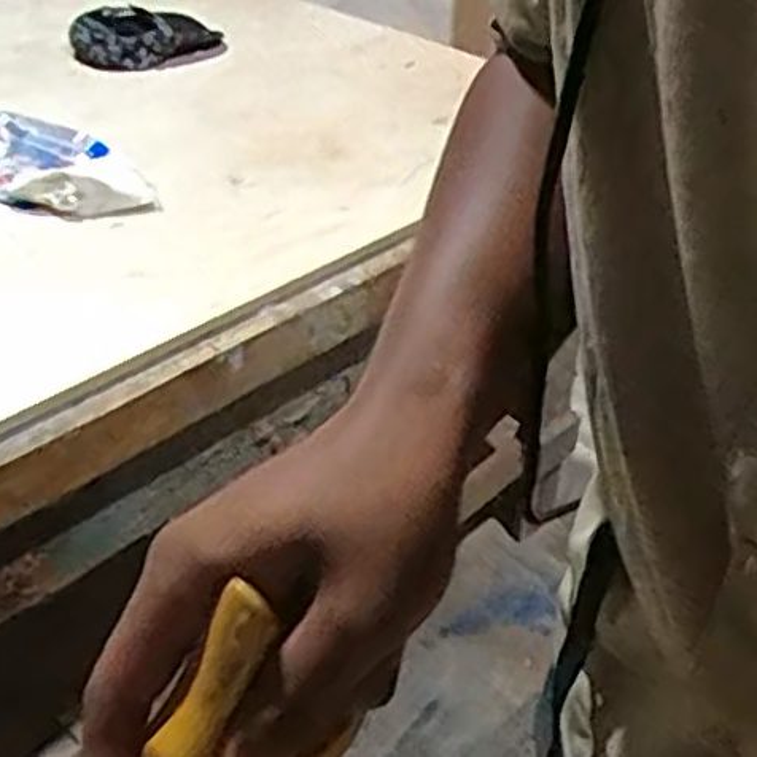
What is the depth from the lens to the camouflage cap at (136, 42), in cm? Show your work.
Edges: (68, 38), (223, 38)
Actual span across the line of sight ≈ 23.5 cm
Span in pixels = 223 − 68 = 155 px
Focal length ≈ 950 px
Depth = focal length × actual span ÷ span in pixels = 950 × 23.5 ÷ 155 = 144.0 cm
